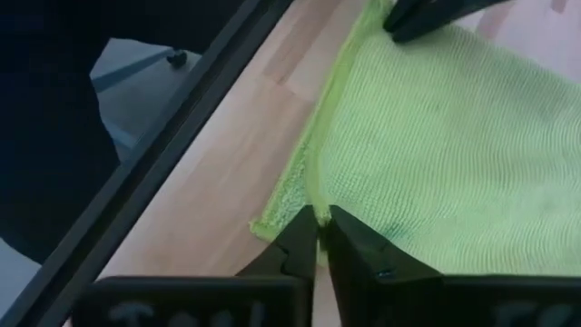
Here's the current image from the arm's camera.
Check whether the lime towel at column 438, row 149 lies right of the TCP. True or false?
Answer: True
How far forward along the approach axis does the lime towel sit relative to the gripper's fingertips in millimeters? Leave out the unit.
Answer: 43
